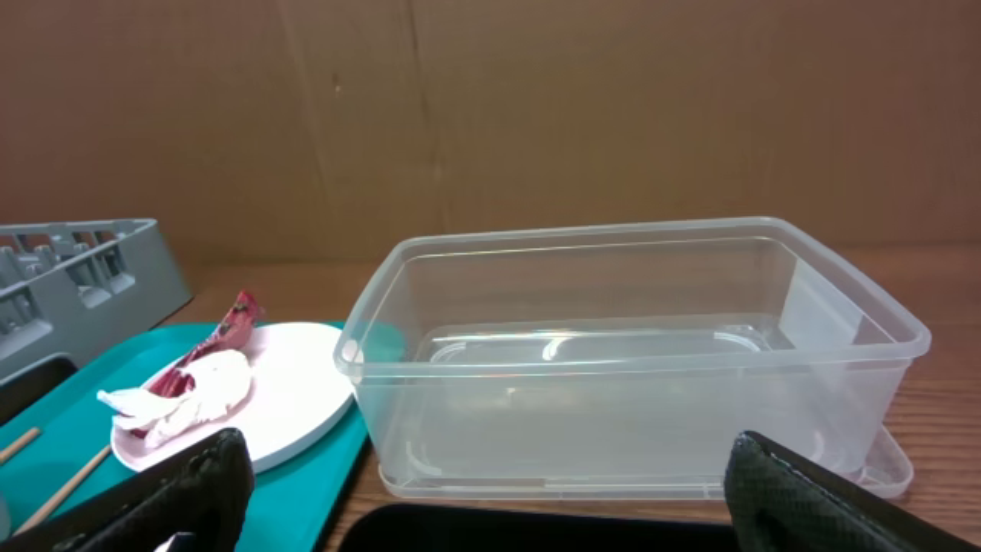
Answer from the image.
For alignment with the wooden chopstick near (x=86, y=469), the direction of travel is left.
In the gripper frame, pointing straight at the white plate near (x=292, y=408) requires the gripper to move down.
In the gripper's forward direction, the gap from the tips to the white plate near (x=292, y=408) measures 244 mm.
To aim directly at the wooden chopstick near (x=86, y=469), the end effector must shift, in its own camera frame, down.
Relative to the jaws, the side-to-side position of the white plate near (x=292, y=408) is 157 mm left.
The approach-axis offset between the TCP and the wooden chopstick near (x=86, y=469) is 188 mm.
